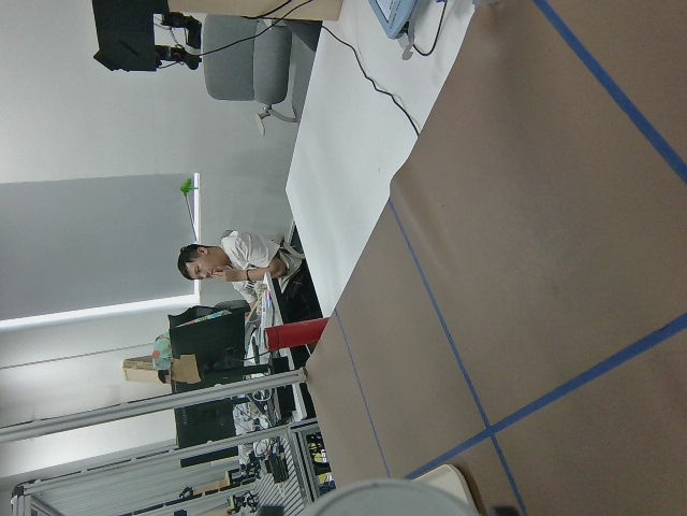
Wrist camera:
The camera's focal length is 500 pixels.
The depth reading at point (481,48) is 0.58 m.
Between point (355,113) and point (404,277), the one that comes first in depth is point (404,277).
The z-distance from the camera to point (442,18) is 0.82 m.
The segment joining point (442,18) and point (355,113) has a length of 0.40 m.
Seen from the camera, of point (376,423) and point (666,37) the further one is point (376,423).
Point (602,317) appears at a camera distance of 0.47 m.
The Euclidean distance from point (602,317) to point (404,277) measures 0.39 m.
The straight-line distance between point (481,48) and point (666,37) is 0.23 m.
